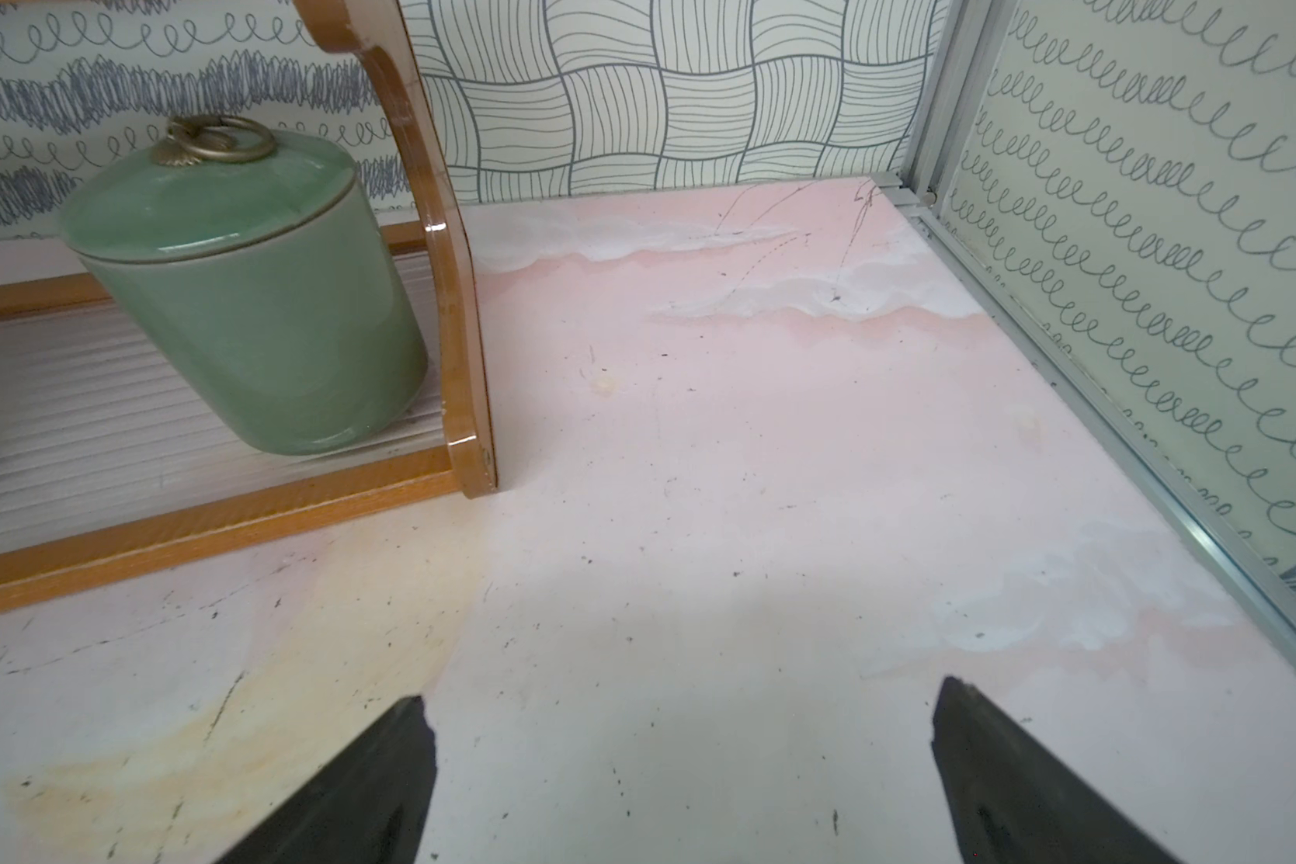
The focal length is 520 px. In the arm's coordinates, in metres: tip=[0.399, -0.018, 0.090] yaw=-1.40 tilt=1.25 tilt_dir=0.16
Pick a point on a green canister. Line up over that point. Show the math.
Green canister: at (224, 230)
Going straight down, the gripper lands at: (678, 813)
Error right in the picture ≈ -0.129 m
Error up in the picture ≈ 0.106 m
Picture right, in the arm's axes = (cos(yaw), sin(yaw)) = (cos(-1.40), sin(-1.40)) = (0.170, -0.985)
Picture up, in the arm's axes = (-sin(yaw), cos(yaw)) = (0.985, 0.170)
Move = error right × picture right + error up × picture up = -0.129 × (0.170, -0.985) + 0.106 × (0.985, 0.170) = (0.082, 0.145) m
New position = tip + move = (0.399, -0.018) + (0.082, 0.145) = (0.481, 0.127) m
Distance to move = √(0.082² + 0.145²) = 0.167 m
Lined up before the move (within 0.02 m)? 0.167 ≥ 0.02, so no
